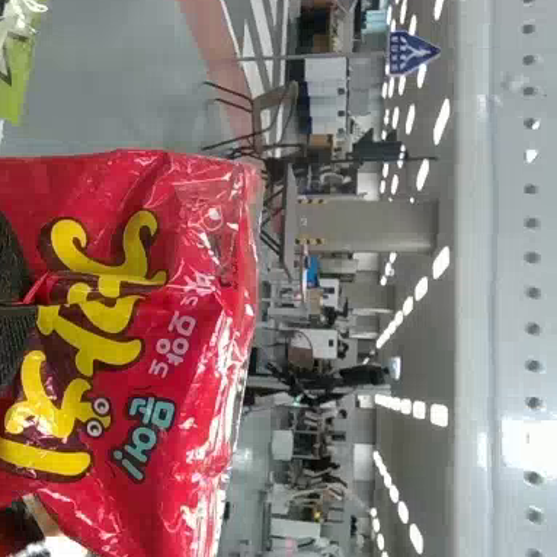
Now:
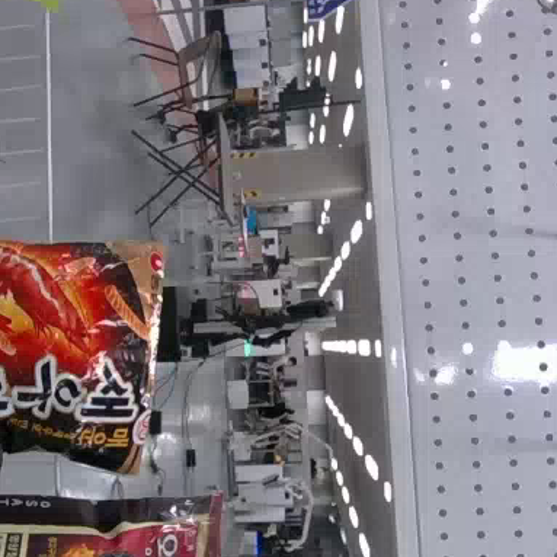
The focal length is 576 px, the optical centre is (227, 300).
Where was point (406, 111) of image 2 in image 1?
[519, 335]
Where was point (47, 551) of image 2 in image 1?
out of view
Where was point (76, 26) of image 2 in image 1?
[152, 69]
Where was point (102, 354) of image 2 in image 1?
out of view
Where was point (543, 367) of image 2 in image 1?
out of view
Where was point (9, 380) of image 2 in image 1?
out of view
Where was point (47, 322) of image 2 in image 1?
out of view
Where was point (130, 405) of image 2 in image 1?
out of view
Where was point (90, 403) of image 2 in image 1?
out of view
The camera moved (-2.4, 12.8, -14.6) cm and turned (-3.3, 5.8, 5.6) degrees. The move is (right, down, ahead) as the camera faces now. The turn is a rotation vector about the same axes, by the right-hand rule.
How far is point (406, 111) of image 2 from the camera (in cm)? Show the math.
Match in image 1: (519, 335)
Lens distortion: small
Without the rotation = (519, 335) rotated by (3.3, -5.8, -5.6) degrees = (449, 276)
Shift in y = 276 - 111 = 165 px
Pixels from centre = 276 - 300 = -24 px
Depth = (focal length * move down - pixels from centre * move ahead) / shift = (576 * 12.8 - (-24) * (-14.6)) / 165 = (7372.8 - 350.4) / 165 = 7022.4 / 165 = 42.6 cm
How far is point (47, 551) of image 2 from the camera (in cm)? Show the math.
Match in image 1: out of view, so can't triangulate
Depth by eye ~ 35.2 cm
